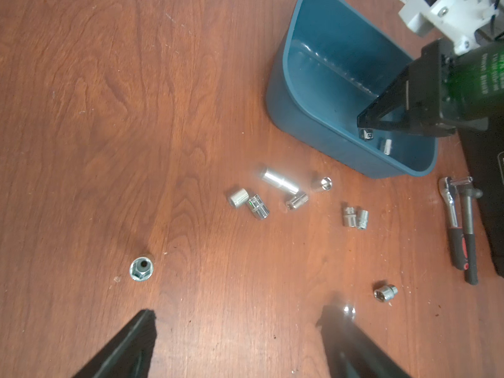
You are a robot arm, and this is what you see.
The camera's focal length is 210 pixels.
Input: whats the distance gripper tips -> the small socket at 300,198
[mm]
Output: 186
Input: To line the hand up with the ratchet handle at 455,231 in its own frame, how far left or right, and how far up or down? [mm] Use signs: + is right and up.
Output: [+365, -130]
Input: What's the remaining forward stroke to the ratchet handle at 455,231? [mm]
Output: 228
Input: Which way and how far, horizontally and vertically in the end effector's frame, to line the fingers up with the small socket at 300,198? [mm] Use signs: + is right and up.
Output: [+73, -37]
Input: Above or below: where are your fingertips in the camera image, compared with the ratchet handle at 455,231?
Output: below
